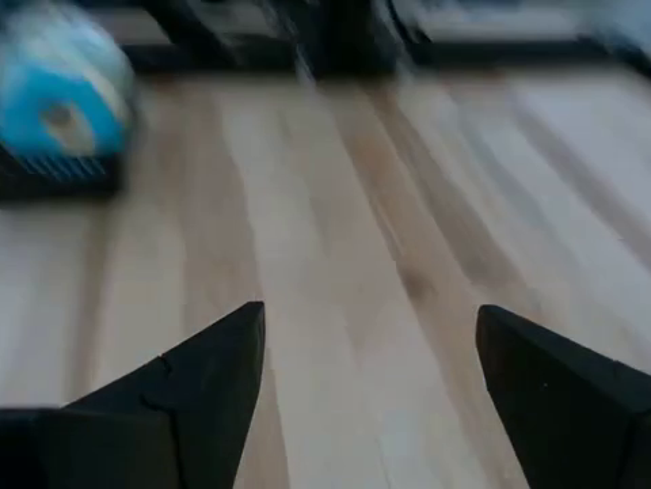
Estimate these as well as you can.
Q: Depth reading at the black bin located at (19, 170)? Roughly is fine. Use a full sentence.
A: The camera sees the black bin located at (19, 170) at a depth of 26 centimeters.
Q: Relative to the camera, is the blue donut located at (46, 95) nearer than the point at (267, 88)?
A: yes
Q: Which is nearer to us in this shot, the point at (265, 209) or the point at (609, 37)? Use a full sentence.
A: Checking the point at (265, 209) against the point at (609, 37), the one with less depth is the point at (265, 209).
